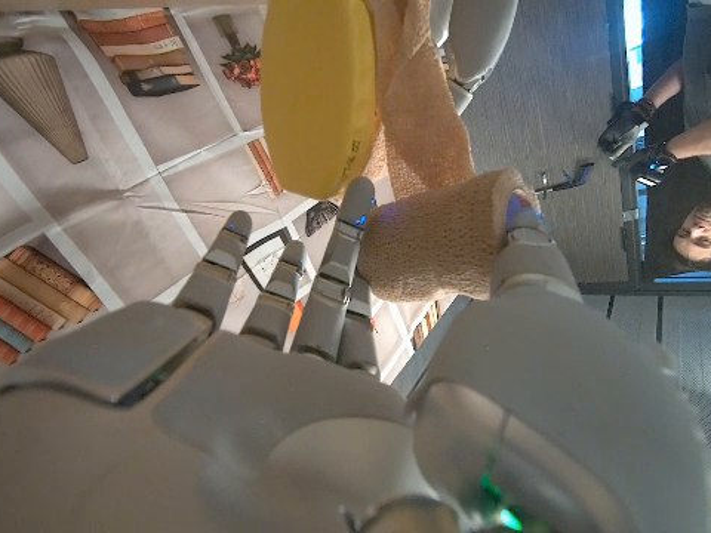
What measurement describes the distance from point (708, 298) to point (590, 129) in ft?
3.037

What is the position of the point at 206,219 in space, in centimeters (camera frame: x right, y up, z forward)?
(-25.1, 7.2, 54.4)

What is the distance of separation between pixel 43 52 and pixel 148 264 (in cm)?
26.4

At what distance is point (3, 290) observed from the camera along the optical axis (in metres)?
0.370

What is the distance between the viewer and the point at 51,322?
1.268 feet

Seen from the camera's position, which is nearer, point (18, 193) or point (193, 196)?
point (18, 193)

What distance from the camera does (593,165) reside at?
1.703 meters

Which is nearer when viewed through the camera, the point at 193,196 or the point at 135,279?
the point at 135,279

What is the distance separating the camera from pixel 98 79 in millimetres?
435

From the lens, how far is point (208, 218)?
1.790ft

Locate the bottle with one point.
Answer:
(322, 89)

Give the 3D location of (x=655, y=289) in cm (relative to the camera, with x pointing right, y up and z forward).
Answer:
(154.4, -11.3, 177.2)

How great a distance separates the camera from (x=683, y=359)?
4.706 ft

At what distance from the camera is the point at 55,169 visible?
16.21 inches

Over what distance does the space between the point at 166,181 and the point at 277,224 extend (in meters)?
0.199

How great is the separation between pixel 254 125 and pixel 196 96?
0.341 ft

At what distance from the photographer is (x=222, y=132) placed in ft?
1.843

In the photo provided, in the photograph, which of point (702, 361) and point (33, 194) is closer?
point (33, 194)
